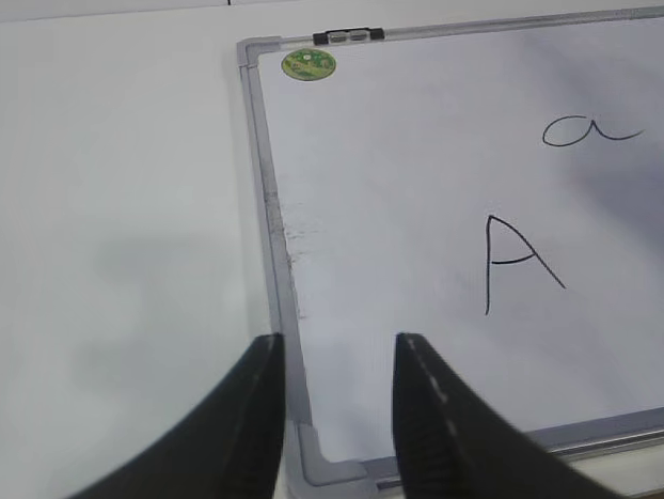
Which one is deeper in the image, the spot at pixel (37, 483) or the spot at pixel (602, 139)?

spot at pixel (602, 139)

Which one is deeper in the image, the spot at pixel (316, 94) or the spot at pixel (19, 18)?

spot at pixel (19, 18)

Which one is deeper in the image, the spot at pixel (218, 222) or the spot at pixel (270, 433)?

spot at pixel (218, 222)

